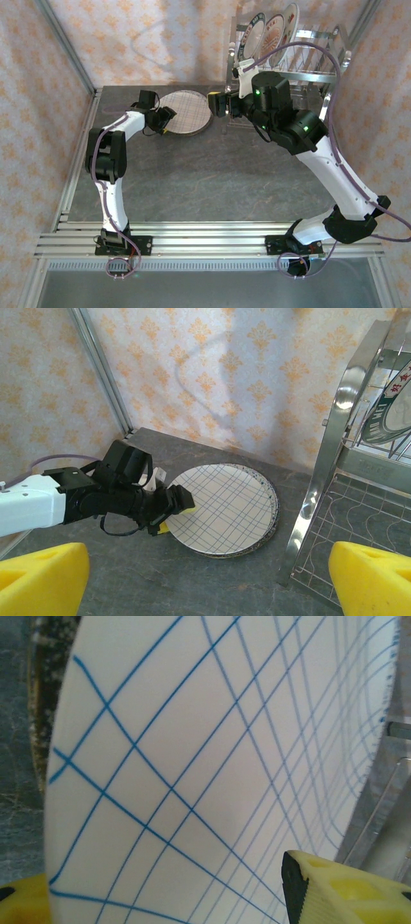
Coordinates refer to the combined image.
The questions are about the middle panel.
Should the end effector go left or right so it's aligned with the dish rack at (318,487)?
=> That's right.
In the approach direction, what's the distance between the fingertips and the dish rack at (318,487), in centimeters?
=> Still 22.6 centimeters.
